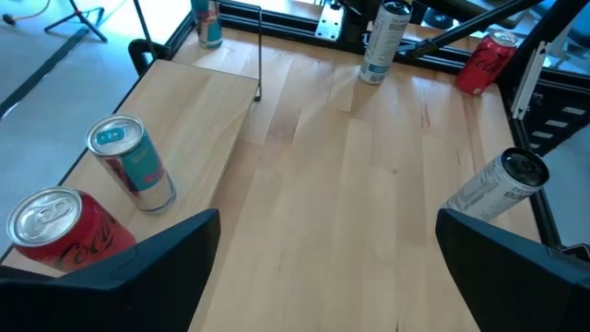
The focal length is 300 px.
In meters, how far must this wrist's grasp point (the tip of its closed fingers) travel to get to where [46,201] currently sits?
0.26

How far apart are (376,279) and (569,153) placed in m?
1.99

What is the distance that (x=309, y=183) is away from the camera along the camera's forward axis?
1.587ft

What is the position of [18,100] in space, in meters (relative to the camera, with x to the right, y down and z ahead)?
(-1.499, -0.367, 1.588)

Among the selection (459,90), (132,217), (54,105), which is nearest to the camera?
(132,217)

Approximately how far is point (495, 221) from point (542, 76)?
17.25 inches

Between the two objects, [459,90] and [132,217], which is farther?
[459,90]

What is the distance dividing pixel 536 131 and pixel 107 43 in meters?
2.31

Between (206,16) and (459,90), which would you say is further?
(459,90)

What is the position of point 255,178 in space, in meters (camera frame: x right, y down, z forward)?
(-0.067, 0.015, 0.480)

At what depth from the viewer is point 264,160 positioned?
1.643 feet

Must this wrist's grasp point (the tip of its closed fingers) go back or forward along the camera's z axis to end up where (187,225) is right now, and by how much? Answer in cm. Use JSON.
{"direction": "back", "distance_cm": 2.0}

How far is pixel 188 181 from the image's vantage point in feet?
1.37

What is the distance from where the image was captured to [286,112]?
56.5cm

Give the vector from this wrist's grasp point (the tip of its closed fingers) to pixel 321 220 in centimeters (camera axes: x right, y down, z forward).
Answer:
(2.5, 5.8, 34.0)

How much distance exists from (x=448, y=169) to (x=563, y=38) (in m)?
1.65

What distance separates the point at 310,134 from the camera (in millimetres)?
541

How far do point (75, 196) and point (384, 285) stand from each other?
1.222 ft

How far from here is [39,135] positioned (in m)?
1.48

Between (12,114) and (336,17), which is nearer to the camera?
(336,17)

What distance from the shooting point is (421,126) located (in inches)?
22.78

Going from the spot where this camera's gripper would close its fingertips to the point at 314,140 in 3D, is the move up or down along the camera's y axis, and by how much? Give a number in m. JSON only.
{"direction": "up", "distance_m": 0.070}

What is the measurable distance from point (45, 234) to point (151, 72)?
1.228 feet

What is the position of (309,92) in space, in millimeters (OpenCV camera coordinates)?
(23, -154, 601)

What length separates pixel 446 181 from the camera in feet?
1.68

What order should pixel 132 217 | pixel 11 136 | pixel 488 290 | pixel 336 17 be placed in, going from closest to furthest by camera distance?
pixel 488 290, pixel 132 217, pixel 336 17, pixel 11 136

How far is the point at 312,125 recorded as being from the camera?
55.3 cm
